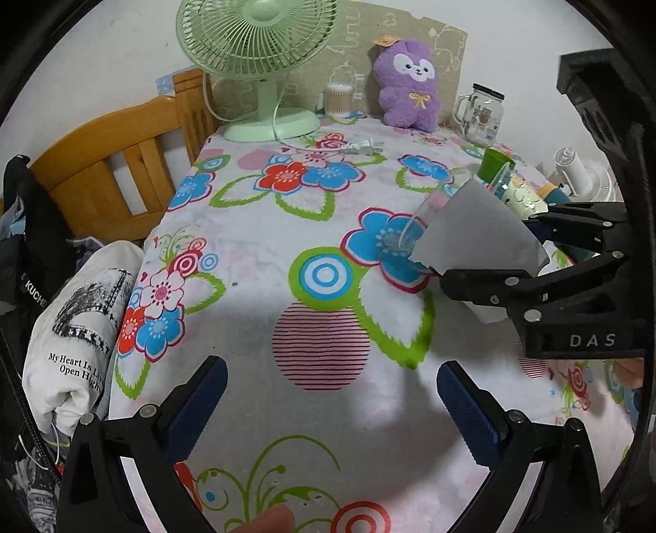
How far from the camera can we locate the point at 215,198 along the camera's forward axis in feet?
0.77

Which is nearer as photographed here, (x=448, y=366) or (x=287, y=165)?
(x=448, y=366)

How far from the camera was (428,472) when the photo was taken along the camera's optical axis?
0.10 m

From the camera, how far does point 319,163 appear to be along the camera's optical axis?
284mm

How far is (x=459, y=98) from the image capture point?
423mm

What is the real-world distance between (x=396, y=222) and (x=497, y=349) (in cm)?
13.7

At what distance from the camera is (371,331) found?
151 millimetres

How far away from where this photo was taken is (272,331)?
148 millimetres

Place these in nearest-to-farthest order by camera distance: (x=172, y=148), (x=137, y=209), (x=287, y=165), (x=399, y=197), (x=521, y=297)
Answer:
1. (x=521, y=297)
2. (x=399, y=197)
3. (x=287, y=165)
4. (x=172, y=148)
5. (x=137, y=209)

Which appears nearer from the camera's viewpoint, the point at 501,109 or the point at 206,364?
the point at 206,364

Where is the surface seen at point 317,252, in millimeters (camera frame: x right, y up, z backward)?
(-10, 25, -189)

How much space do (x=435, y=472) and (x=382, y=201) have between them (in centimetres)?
22.9

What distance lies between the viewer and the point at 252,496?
0.09 m

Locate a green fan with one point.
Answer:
(263,66)

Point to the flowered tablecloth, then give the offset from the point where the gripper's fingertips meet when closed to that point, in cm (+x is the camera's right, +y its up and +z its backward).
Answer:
[287, 230], offset (-3.5, 8.1, -7.3)

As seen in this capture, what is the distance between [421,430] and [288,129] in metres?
0.41

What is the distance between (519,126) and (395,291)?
2.616 feet

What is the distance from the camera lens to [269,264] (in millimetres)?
180

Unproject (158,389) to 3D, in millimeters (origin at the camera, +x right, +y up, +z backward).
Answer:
(-104, -62, -117)
